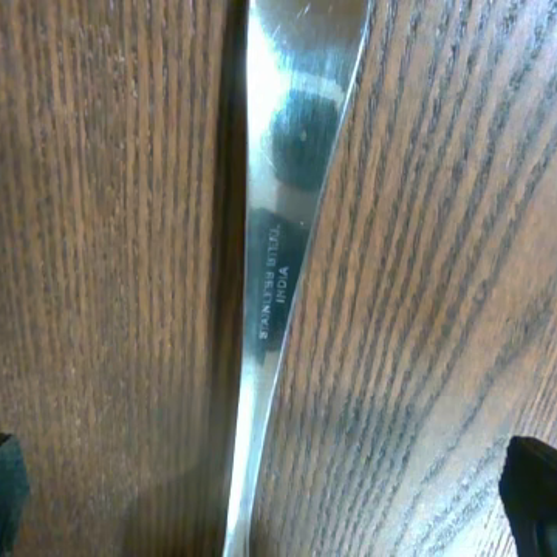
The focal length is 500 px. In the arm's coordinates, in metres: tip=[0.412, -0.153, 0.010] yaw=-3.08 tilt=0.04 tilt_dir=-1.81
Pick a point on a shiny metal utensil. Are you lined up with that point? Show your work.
Shiny metal utensil: pixel (304, 33)
Spot straight below the gripper: (255, 428)
Offset right in the image ≈ 0.008 m
Offset up in the image ≈ 0.074 m
Image right, in the arm's axes = (cos(yaw), sin(yaw)) = (cos(-3.08), sin(-3.08)) = (-0.998, -0.062)
Image up, in the arm's axes = (-sin(yaw), cos(yaw)) = (0.062, -0.998)
Move = offset right · image right + offset up · image up = 0.008 · (-0.998, -0.062) + 0.074 · (0.062, -0.998) = (-0.003, -0.074) m
New position = tip + move = (0.412, -0.153) + (-0.003, -0.074) = (0.409, -0.227) m
Length of the move = √((-0.003)² + (-0.074)²) = 0.074 m
Lined up (within 0.02 m)? 0.074 ≥ 0.02, so no
